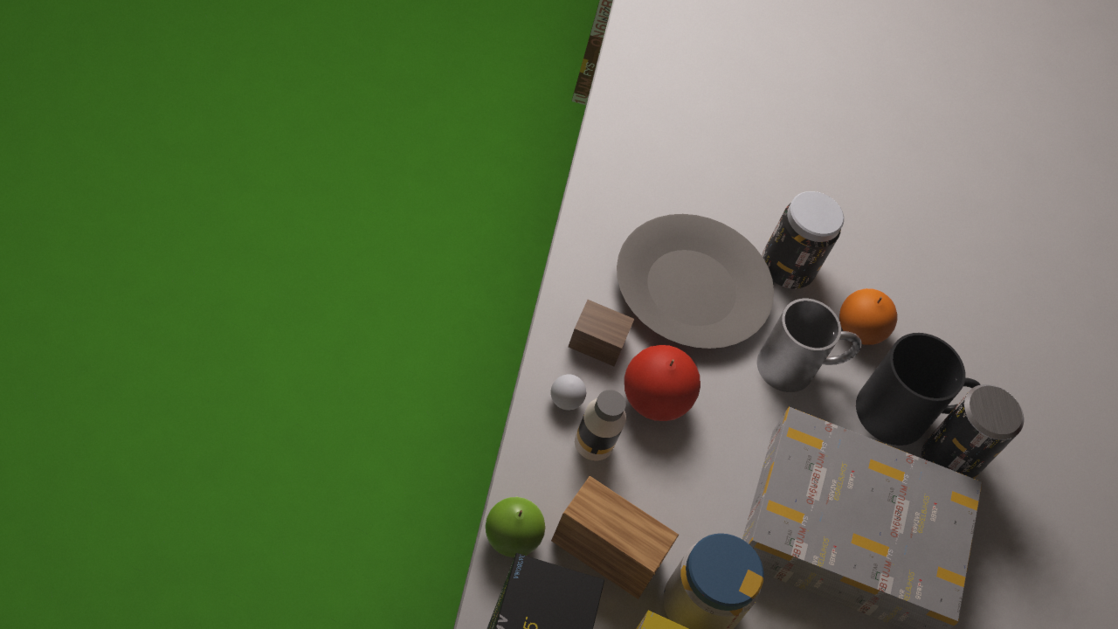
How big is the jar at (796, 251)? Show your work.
Real size ≈ 12.0 cm
Endpoints: (778, 284), (827, 195)
Apparent size = √((827 − 778)² + (284 − 195)²) = 102 px
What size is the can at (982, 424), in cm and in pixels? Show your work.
Real size ≈ 10.5 cm
Endpoints: (946, 466), (1009, 394)
Apparent size = √((1009 − 946)² + (466 − 394)²) = 96 px
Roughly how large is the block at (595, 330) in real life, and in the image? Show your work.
Real size ≈ 5.5 cm
Endpoints: (577, 323), (624, 342)
Apparent size = √((624 − 577)² + (342 − 323)²) = 51 px
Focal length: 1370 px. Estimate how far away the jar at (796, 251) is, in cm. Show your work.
Distance from the camera = focal length × real size ÷ apparent size = 1370 × 12.0 ÷ 102 = 161.2 cm
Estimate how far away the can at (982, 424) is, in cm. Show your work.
Distance from the camera = focal length × real size ÷ apparent size = 1370 × 10.5 ÷ 96 = 149.8 cm
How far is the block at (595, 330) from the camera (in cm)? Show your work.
Distance from the camera = focal length × real size ÷ apparent size = 1370 × 5.5 ÷ 51 = 147.7 cm
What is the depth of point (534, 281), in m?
2.729
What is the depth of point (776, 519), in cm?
138.8
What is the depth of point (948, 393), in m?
1.503
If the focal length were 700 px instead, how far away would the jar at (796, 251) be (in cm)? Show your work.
Distance from the camera = focal length × real size ÷ apparent size = 700 × 12.0 ÷ 102 = 82.4 cm
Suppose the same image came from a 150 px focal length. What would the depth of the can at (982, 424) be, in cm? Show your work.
Distance from the camera = focal length × real size ÷ apparent size = 150 × 10.5 ÷ 96 = 16.4 cm
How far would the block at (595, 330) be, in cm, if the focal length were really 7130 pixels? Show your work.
Distance from the camera = focal length × real size ÷ apparent size = 7130 × 5.5 ÷ 51 = 768.9 cm
